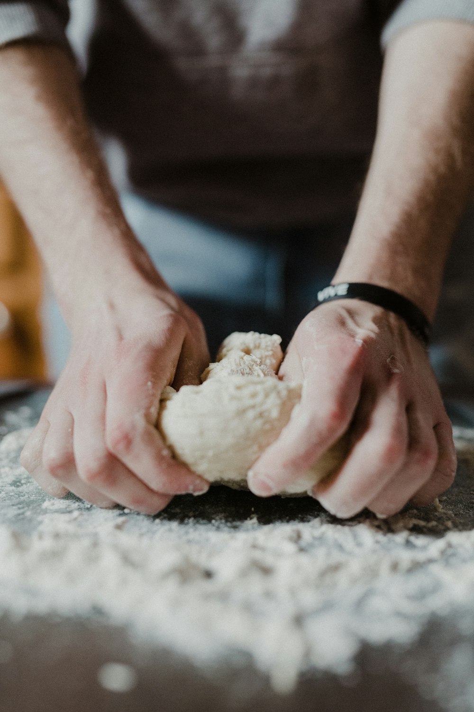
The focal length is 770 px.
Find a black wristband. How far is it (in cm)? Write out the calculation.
Position in the image: (383, 302)
Opposite edges: (329, 285), (430, 324)
Apparent span = √((430 - 329)² + (324 - 285)²) = 108 px
Physical span ≈ 7.8 cm
Distance from the camera = focal length × physical span / apparent span = 770 × 7.8 / 108 = 55.6 cm
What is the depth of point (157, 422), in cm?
46.7
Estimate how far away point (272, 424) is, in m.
0.46
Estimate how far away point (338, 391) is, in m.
0.44
